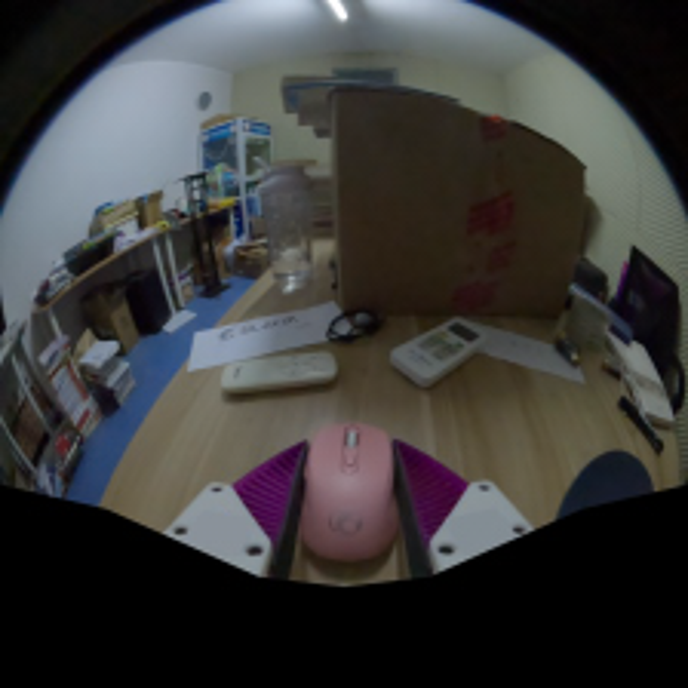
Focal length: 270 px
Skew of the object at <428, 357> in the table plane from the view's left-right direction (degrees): 32°
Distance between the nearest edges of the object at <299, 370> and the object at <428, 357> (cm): 5.6 cm
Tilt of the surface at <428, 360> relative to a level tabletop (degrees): 1°
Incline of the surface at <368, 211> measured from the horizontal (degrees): 90°
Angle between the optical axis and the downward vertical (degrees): 55°
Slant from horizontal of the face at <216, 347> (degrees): 1°
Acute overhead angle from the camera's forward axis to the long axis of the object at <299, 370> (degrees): 80°
